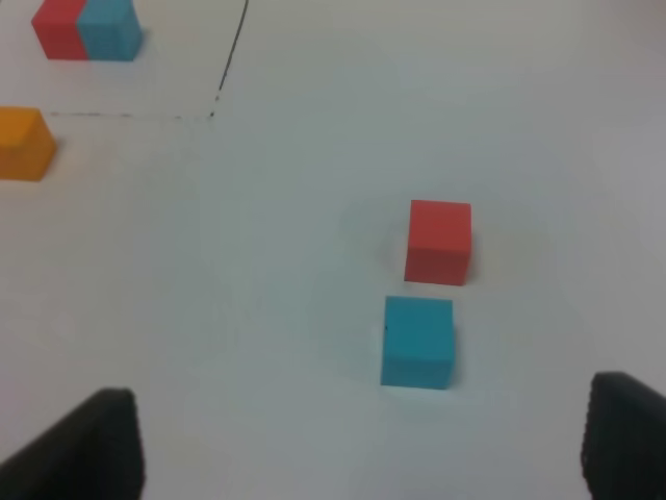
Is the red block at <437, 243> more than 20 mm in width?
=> Yes.
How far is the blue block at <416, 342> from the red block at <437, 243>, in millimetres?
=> 69 mm.
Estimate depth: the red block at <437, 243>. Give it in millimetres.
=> 385 mm.
